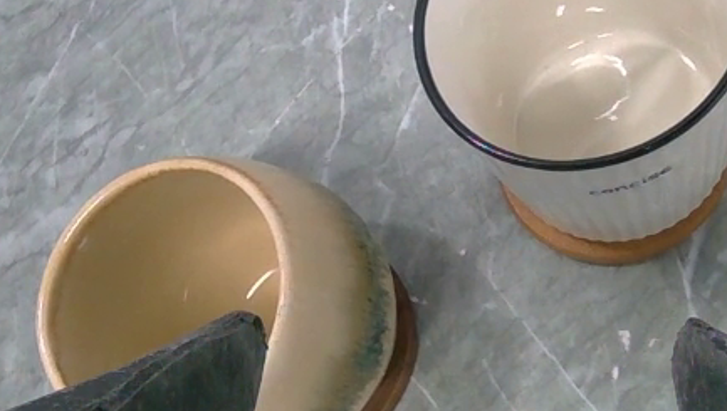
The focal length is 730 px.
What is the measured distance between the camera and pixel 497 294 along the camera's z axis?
0.275 meters

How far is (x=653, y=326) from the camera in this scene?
24.7cm

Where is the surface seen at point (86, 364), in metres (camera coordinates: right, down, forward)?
(-0.083, 0.049, 0.237)

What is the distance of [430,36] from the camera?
0.661ft

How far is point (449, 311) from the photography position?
28.2 cm

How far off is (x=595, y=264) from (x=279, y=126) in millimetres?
156

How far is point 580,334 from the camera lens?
258 mm

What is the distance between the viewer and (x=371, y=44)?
0.331 m

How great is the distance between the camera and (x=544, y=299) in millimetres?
267

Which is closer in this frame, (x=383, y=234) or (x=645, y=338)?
(x=645, y=338)

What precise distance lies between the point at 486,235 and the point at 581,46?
3.28 inches

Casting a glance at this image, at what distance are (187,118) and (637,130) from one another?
21.6 cm

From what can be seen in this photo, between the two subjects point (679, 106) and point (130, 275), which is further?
point (130, 275)

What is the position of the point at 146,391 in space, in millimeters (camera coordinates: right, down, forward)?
(-29, 26, 106)

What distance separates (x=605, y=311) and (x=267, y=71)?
0.190 metres

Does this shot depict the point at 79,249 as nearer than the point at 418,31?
No

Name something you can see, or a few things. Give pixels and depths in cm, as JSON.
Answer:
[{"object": "tan mug", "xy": [287, 279], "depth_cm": 20.6}]

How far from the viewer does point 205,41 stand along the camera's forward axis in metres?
0.370
